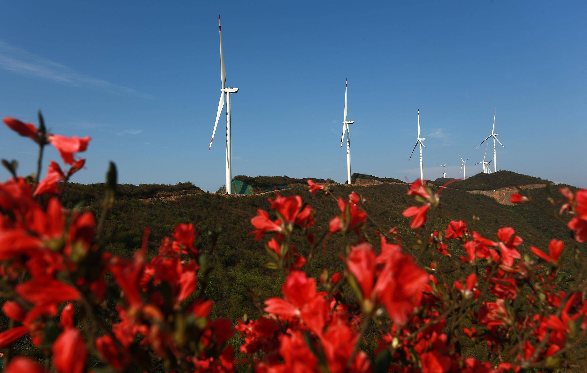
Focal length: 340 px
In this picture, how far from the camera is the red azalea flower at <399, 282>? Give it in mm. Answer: 237 millimeters.
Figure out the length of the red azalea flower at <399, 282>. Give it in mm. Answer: 60 millimeters.
